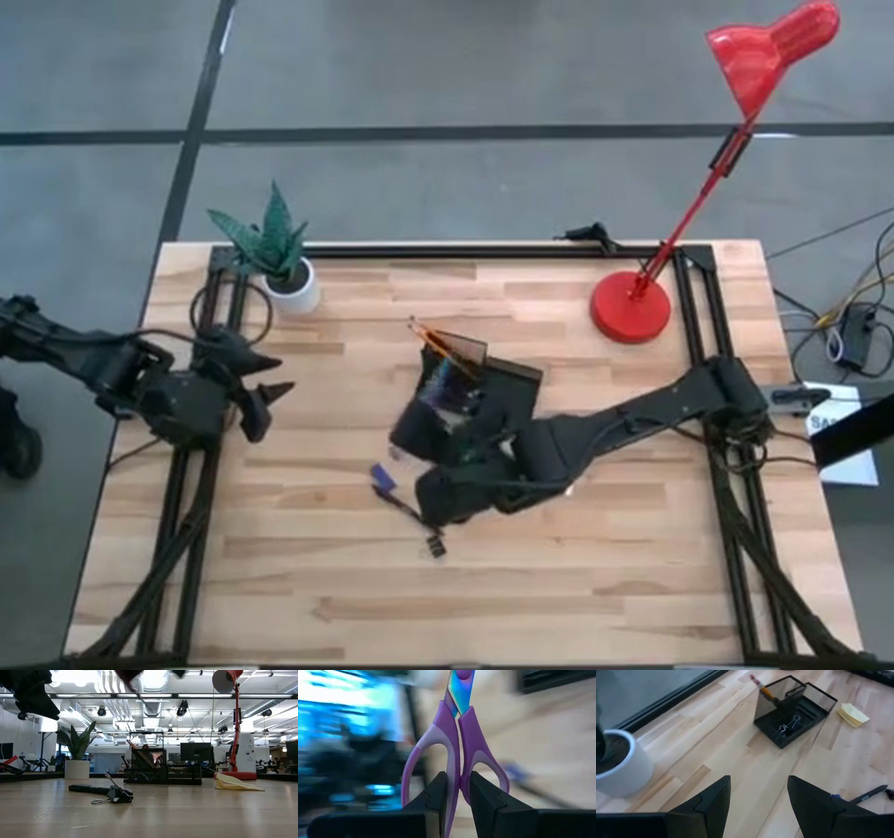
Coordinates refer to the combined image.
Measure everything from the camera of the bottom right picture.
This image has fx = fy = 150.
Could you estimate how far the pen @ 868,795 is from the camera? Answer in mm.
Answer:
297 mm.
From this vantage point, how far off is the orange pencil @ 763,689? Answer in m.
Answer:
0.315 m.
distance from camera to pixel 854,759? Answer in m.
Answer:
0.348 m.
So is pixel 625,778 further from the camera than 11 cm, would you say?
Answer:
Yes.
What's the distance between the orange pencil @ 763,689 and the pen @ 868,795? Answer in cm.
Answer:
30.1 cm.
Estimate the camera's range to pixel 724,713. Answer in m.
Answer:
0.398 m.
